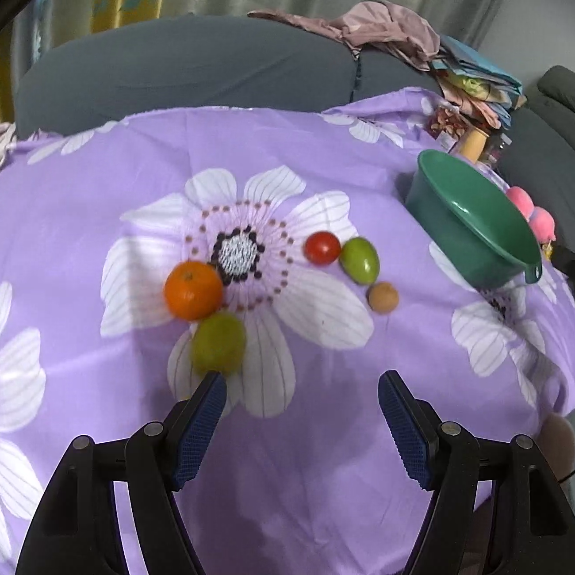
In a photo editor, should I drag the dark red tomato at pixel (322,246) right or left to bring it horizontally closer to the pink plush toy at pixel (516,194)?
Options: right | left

right

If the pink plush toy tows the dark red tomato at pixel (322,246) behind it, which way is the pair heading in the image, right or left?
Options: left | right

right

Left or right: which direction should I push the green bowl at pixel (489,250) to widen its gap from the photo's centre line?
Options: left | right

right

